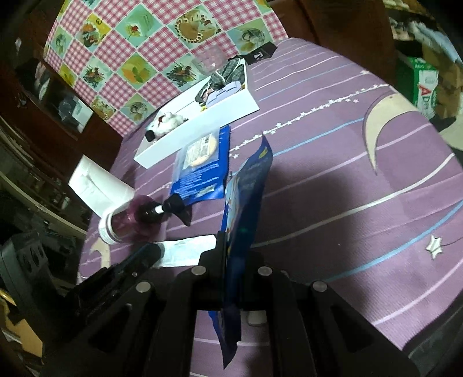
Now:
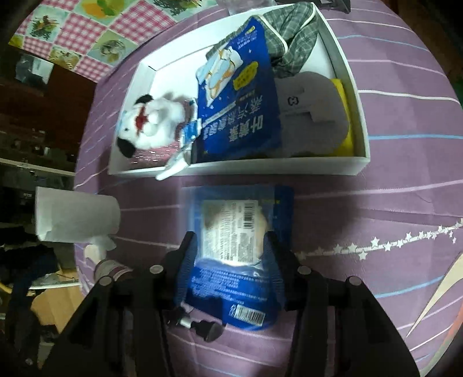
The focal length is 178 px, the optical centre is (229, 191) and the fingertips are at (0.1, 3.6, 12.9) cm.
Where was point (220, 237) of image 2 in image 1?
[192, 152]
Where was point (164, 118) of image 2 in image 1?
[173, 116]
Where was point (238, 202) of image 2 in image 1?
[203, 138]
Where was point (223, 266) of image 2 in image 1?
[193, 168]
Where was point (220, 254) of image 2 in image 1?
[192, 160]
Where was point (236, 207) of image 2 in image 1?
[202, 139]
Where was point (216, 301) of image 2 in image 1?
[187, 198]
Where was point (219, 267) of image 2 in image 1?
[191, 171]
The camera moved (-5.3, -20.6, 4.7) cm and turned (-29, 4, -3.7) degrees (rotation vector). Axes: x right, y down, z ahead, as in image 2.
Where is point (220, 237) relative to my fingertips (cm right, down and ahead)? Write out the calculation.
Match in image 1: (192, 152)
Lens distortion: small
Without the rotation = (192, 152) rotated by (29, -4, 3.7) degrees = (172, 28)
Shift in y = 28 - 237 = -209 px
Pixels from centre = 28 - 191 = -163 px
Depth = (focal length * move down - pixels from centre * move ahead) / shift = (178 * (-20.6) - (-163) * 4.7) / (-209) = (-3666.8 - (-766.1)) / (-209) = -2900.7 / (-209) = 13.9 cm
Right of the camera = (x - centre x) * depth / focal length = (220 - 229) * 13.9 / 178 = -0.7 cm
Down from the camera = (y - centre y) * depth / focal length = (237 - 191) * 13.9 / 178 = 3.6 cm
From the fingertips = (right, down, depth) - fingertips = (-0.7, 3.6, 13.9) - (0.1, 3.6, 12.9) = (-0.8, 0.0, 1.0) cm
Between the fingers? maybe
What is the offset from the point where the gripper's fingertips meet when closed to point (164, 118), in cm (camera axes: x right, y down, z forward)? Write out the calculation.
Match in image 1: (173, 116)
Lens distortion: too large to triangulate
Depth by eye ~ 13.9 cm
Right of the camera ~ -5.6 cm
Down from the camera ~ -6.4 cm
From the fingertips = (right, down, depth) - fingertips = (-5.6, -6.4, 13.9) - (0.1, 3.6, 12.9) = (-5.7, -10.0, 1.0) cm
Between the fingers? no
